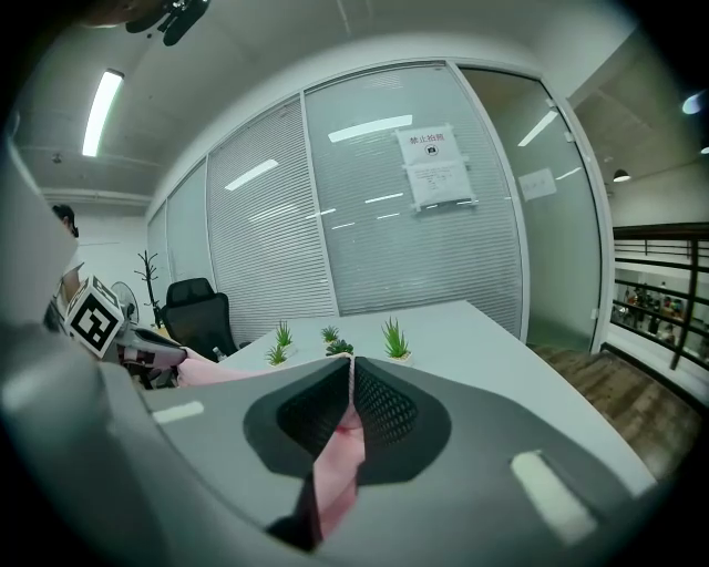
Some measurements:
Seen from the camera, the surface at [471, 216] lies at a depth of 73.9 centimetres.
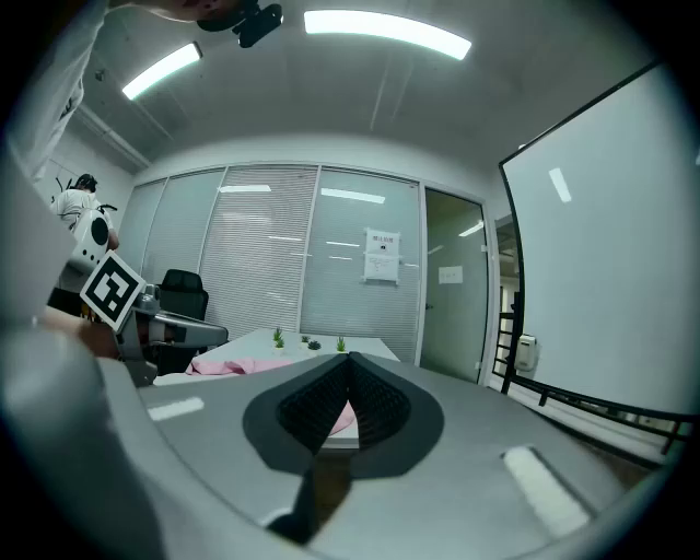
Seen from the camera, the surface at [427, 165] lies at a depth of 166.5 centimetres.
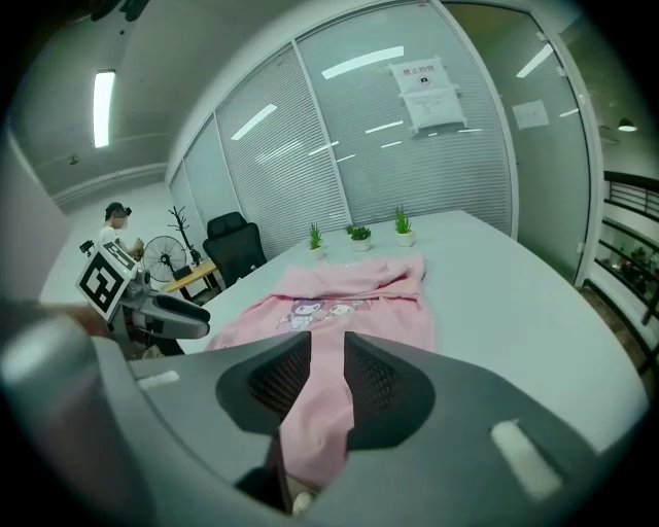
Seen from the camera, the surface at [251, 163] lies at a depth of 118.5 centimetres.
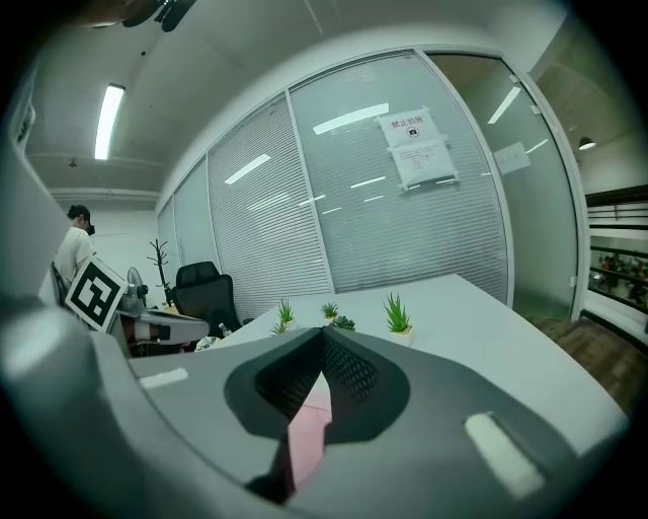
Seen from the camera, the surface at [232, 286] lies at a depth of 119.0 centimetres.
